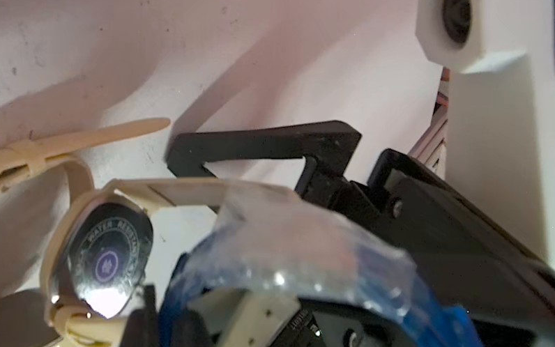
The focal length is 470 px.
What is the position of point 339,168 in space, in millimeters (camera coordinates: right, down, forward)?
(25, -4, 228)

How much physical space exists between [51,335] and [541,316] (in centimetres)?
13.0

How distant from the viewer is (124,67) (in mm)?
150

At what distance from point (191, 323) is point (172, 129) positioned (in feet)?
0.35

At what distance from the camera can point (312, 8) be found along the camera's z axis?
0.799 feet

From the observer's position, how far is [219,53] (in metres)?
0.19

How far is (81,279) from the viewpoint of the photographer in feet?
0.44

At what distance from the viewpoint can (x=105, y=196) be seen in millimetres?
136

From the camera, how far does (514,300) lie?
14.1 cm

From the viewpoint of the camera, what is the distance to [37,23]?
0.12 metres

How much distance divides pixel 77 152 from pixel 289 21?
0.13 metres

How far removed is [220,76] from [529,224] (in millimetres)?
115

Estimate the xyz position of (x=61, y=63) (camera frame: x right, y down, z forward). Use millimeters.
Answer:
(-65, -30, 128)

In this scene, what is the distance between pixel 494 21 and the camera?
154 mm

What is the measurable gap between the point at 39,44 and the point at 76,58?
0.01 meters

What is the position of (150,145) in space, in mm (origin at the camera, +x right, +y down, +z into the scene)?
(-50, -10, 179)

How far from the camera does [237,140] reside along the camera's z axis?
0.21 m

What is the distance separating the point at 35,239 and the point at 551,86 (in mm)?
166
